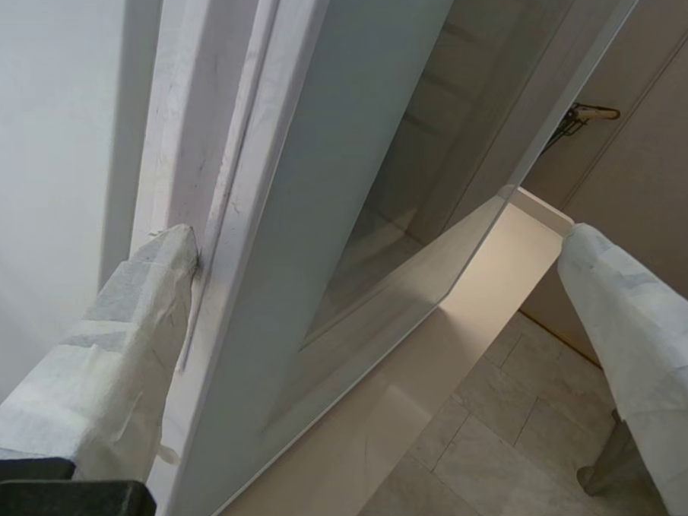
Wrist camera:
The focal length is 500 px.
[request] What is the depth value of point <338, 457> (inches)?
[reply] ~13.9 inches
[request] Say which is more distant from the camera: point <334, 453> or point <483, 387>.
[reply] Point <483, 387>
[request] For this image, determine the depth of point <386, 39>. In inches, please.
[reply] ~5.2 inches
[request] Which one is closer up, point <610, 412> or point <248, 228>?
[reply] Point <248, 228>
[request] Compute the depth of point <654, 157> in camera coordinates. In inches, please.
[reply] ~67.0 inches
[request] Measure how far point <248, 228> and point <654, 157> are from each other. In inches, please.
[reply] ~76.6 inches
